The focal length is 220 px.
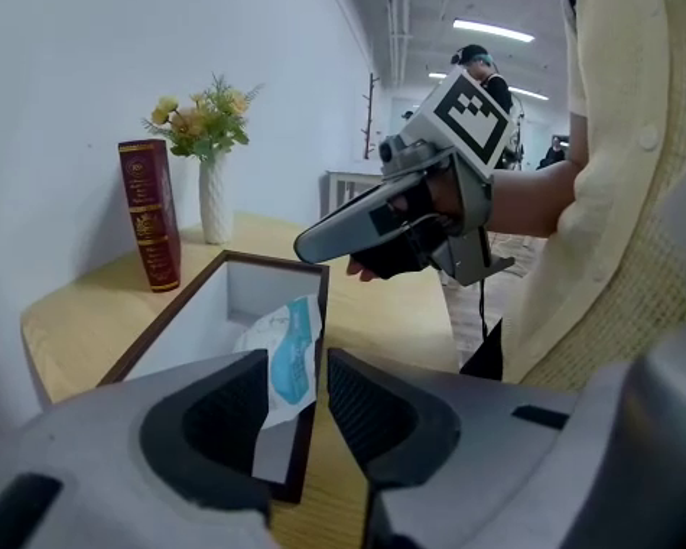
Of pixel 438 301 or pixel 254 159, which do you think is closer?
pixel 438 301

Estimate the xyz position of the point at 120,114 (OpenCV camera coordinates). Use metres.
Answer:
(-0.398, -0.290, 0.203)

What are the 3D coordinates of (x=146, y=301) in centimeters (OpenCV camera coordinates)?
(-28.4, 4.9, 24.2)

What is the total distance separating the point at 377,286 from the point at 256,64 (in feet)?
2.686

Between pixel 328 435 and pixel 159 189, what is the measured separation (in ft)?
1.113

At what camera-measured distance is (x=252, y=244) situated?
0.443m

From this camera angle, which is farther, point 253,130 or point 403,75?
point 403,75

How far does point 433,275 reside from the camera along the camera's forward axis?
0.463m

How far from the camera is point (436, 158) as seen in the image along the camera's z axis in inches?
5.16

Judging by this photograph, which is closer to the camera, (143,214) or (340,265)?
(143,214)

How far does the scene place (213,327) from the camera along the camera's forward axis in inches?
8.47

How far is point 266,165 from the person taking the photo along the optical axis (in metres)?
0.753

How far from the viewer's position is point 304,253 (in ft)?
0.543

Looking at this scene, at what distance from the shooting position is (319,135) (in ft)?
3.996

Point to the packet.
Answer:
(289, 361)

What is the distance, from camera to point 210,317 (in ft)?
0.674

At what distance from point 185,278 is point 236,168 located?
456mm

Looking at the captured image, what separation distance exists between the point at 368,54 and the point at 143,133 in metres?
3.600
